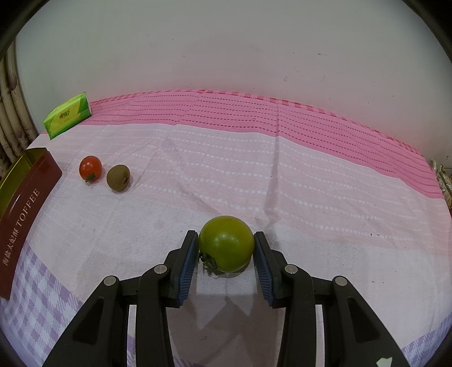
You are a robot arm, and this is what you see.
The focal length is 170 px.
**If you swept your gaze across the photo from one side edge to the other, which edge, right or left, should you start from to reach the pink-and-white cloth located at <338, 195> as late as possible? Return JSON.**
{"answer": "left"}

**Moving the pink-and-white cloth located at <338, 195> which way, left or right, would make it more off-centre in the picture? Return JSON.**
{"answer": "right"}

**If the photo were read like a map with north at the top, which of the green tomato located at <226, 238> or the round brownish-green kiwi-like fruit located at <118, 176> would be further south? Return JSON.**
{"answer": "the green tomato"}

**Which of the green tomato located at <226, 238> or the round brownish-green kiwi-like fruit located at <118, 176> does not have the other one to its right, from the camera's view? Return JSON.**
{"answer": "the green tomato"}

